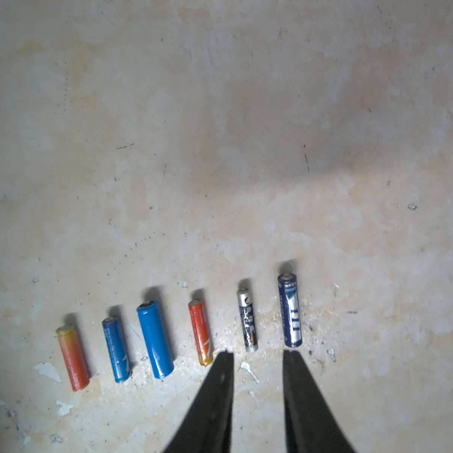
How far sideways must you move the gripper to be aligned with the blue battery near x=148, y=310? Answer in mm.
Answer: left 68 mm
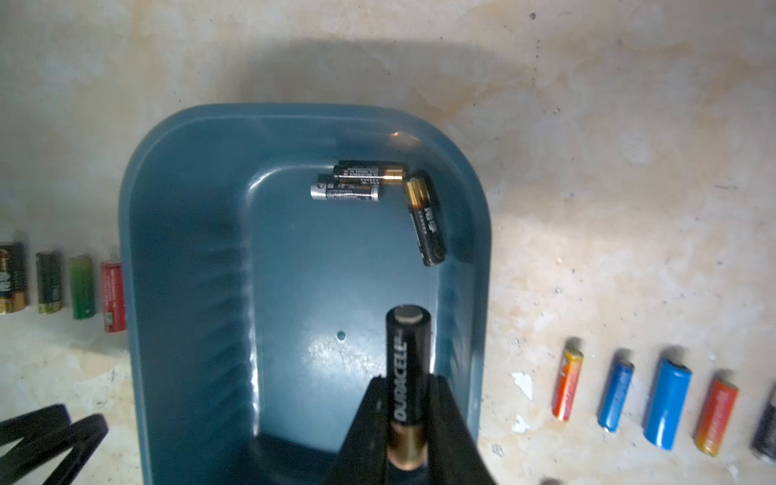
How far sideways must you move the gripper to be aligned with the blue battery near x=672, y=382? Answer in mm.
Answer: right 163 mm
